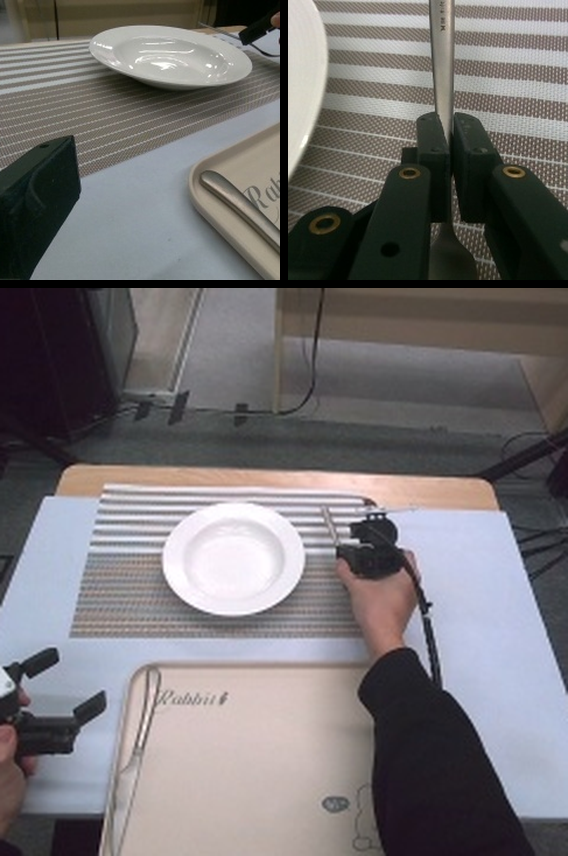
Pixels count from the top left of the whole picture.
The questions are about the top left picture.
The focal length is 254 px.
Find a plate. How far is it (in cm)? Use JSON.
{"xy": [172, 55], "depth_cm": 39.5}
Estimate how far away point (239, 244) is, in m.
0.15
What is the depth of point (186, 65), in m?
0.38
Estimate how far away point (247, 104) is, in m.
0.32
